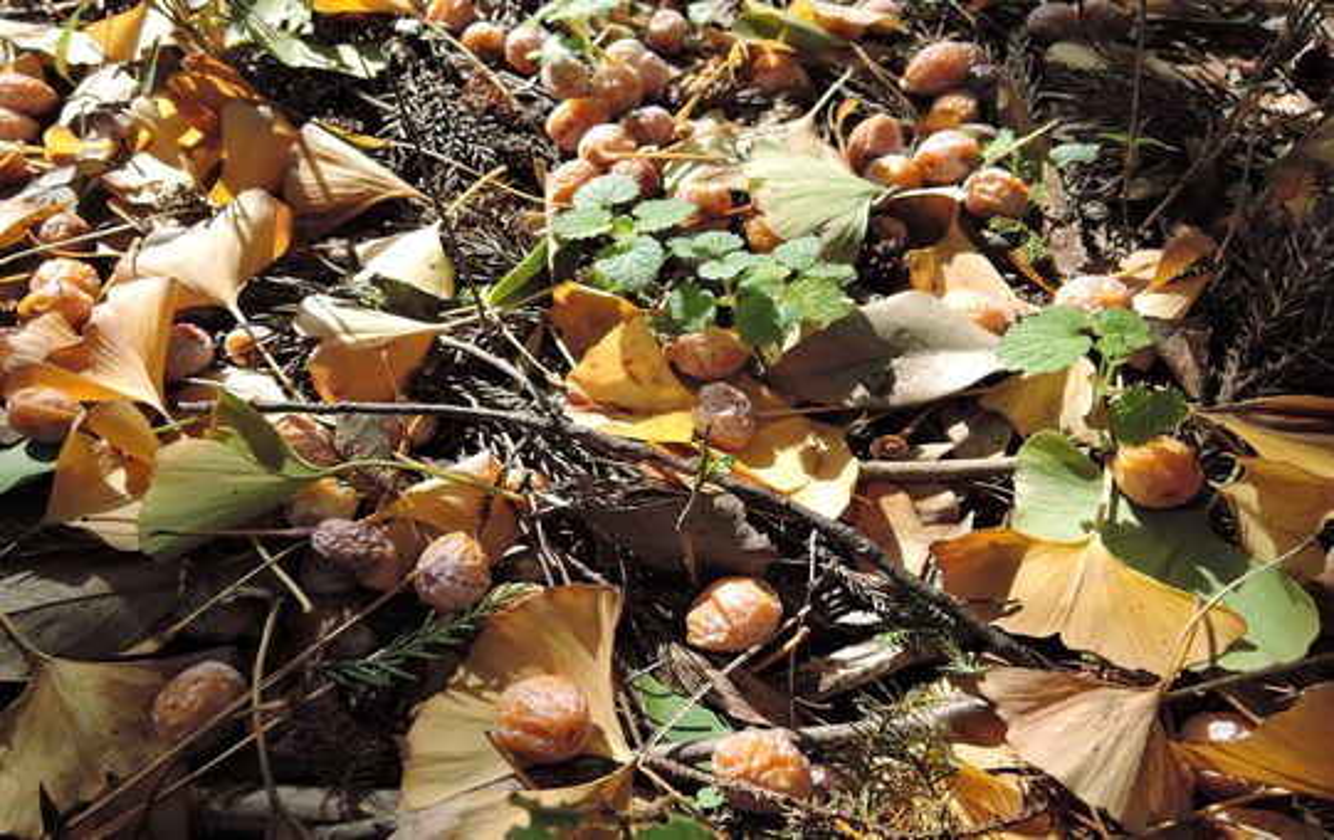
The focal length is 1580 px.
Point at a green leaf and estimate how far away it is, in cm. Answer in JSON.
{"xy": [1164, 549], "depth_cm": 35.7}
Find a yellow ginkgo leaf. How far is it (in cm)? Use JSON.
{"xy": [1080, 599], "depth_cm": 34.5}
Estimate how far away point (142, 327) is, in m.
0.389
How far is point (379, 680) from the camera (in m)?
0.339
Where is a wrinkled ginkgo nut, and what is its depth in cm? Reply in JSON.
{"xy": [762, 767], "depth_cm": 33.0}
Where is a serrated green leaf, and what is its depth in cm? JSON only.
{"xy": [1046, 342], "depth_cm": 37.0}
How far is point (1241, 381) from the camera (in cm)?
37.7
